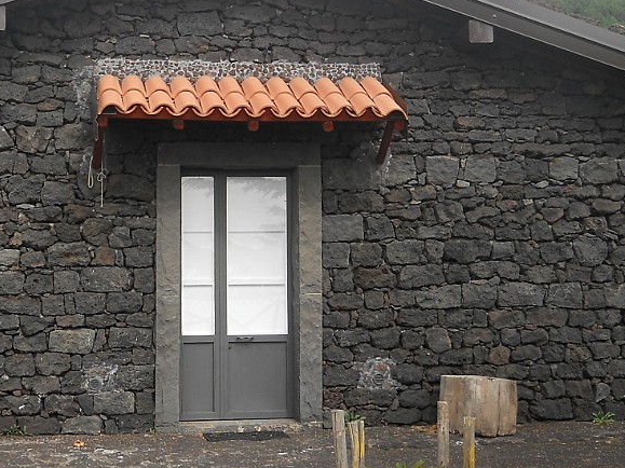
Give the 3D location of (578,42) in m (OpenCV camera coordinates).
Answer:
(2.15, -1.56, 7.81)

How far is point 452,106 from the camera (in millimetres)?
8057

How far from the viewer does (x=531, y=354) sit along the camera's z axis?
816 centimetres

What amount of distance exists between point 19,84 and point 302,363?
3.19 m

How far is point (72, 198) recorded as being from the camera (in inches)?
288

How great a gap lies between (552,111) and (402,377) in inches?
103

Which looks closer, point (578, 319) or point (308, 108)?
point (308, 108)

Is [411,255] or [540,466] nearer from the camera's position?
[540,466]

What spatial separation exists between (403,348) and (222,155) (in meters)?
2.19

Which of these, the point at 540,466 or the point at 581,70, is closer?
the point at 540,466

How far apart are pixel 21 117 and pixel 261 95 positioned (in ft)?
6.27

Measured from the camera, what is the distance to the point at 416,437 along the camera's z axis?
753 centimetres

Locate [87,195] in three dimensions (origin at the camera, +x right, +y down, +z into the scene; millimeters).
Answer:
(-1782, -303, 7346)

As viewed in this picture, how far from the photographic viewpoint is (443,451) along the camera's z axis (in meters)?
5.38

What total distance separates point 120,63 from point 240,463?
3265mm

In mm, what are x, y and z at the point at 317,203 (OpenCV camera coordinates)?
(41, -253, 7743)

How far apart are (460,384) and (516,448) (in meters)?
0.68

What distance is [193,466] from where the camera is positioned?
21.2 ft

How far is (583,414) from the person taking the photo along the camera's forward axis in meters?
8.28

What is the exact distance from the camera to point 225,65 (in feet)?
25.2

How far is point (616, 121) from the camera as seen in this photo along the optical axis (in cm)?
837
